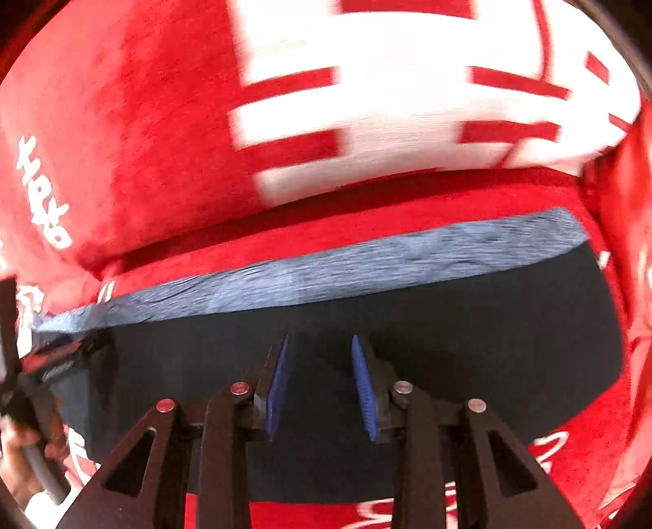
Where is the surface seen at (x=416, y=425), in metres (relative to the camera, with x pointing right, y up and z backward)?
(0.027, -0.042, -0.059)

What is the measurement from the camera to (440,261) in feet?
0.466

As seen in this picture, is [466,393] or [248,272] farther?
[248,272]

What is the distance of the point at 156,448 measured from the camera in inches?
1.83

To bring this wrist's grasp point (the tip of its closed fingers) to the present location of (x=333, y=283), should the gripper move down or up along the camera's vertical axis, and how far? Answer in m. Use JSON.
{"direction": "up", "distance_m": 0.033}

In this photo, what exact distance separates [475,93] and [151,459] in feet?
0.629

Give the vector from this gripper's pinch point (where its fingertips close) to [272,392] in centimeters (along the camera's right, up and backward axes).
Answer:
(-1.8, -0.3, 5.1)

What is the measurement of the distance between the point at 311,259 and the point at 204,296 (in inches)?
3.26

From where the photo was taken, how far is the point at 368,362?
9.4 cm

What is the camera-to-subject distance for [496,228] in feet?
0.435

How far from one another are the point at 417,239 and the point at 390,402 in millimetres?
99

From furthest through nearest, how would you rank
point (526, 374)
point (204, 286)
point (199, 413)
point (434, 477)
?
point (204, 286), point (526, 374), point (199, 413), point (434, 477)

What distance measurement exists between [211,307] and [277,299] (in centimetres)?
5.2

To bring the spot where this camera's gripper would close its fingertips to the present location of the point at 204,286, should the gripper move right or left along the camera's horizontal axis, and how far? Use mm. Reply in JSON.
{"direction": "left", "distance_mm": 85}

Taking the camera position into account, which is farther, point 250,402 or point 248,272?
point 248,272

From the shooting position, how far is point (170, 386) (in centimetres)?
14.9

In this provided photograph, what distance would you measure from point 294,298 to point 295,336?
0.024 m

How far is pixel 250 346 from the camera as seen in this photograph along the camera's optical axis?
0.496ft

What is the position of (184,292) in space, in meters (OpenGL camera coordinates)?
(-0.103, -0.012, -0.168)

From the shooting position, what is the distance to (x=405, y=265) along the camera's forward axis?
0.476 ft

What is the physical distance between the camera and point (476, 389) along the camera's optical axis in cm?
11.1

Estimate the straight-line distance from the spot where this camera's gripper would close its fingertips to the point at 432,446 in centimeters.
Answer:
8.4

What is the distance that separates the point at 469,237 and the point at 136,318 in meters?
0.275

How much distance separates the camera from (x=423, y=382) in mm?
120

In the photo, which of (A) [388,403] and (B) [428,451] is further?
(A) [388,403]

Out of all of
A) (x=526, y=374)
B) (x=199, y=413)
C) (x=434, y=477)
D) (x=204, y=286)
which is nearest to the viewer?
(x=434, y=477)

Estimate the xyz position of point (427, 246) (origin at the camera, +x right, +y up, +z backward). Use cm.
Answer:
(6.3, 1.8, -14.2)
